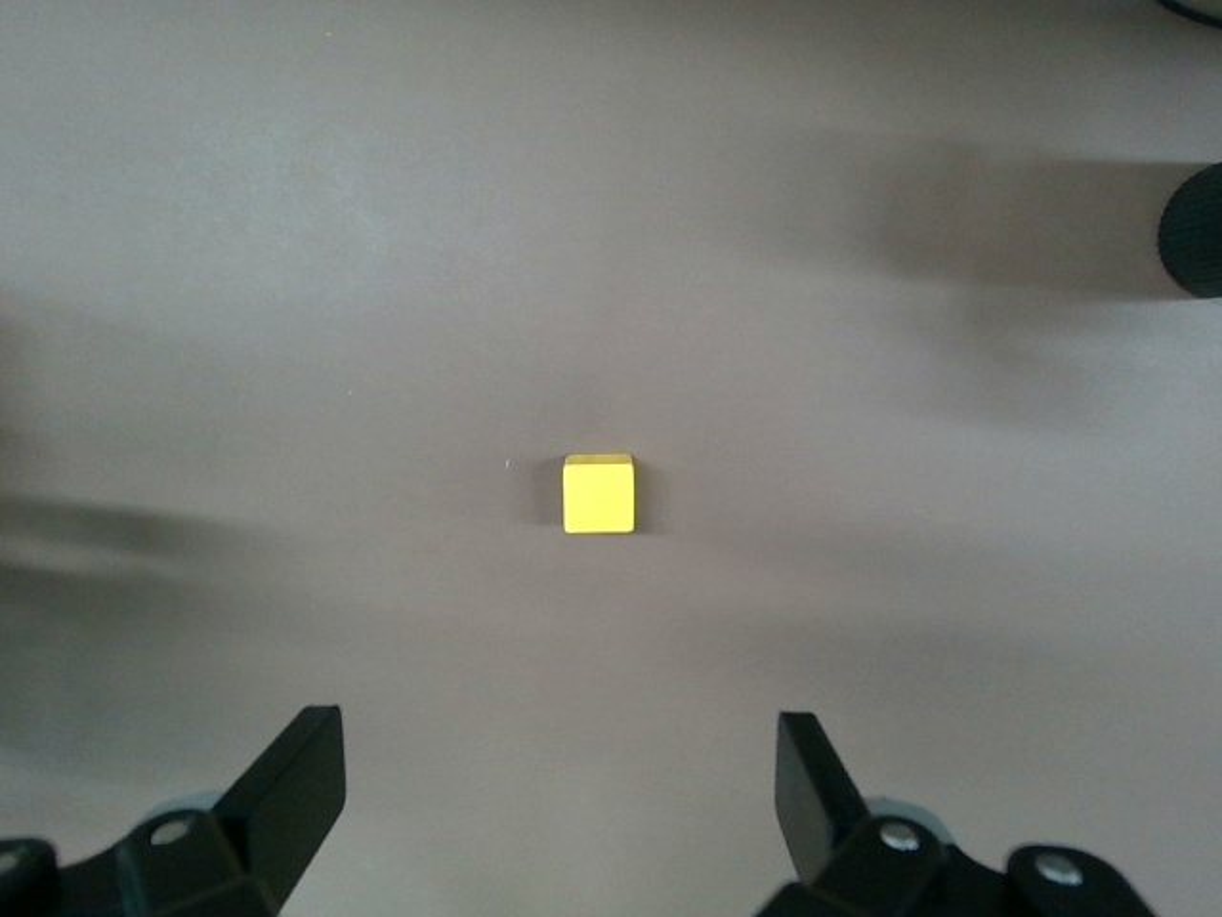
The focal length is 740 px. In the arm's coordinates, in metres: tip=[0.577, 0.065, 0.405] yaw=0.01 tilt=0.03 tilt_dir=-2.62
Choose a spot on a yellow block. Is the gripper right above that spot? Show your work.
Yellow block: pixel (600, 482)
Spot straight below the gripper: (607, 480)
Error right in the image ≈ -0.005 m
Error up in the image ≈ -0.001 m
Image right, in the arm's axes = (cos(yaw), sin(yaw)) = (cos(0.01), sin(0.01)) = (1.000, 0.010)
Image up, in the arm's axes = (-sin(yaw), cos(yaw)) = (-0.010, 1.000)
Move = error right × image right + error up × image up = -0.005 × (1.000, 0.010) + (-0.001) × (-0.010, 1.000) = (-0.005, -0.001) m
New position = tip + move = (0.577, 0.065) + (-0.005, -0.001) = (0.572, 0.064) m
Distance to move = √((-0.005)² + (-0.001)²) = 0.005 m
Lined up (within 0.02 m)? 0.005 < 0.02, so yes
